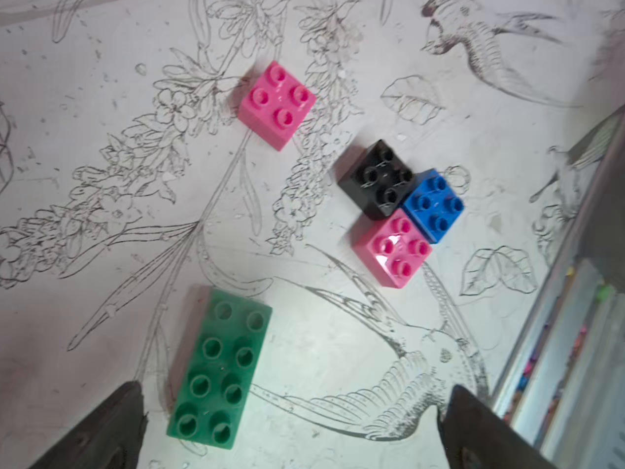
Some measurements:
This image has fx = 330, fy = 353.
Q: From the tips of the fingers, how far forward along the approach axis is the green brick (inches)?
A: 2.0
Q: How far across, left or right, is the green brick from the jaws (inches)? Count right as positive.
A: -1.5
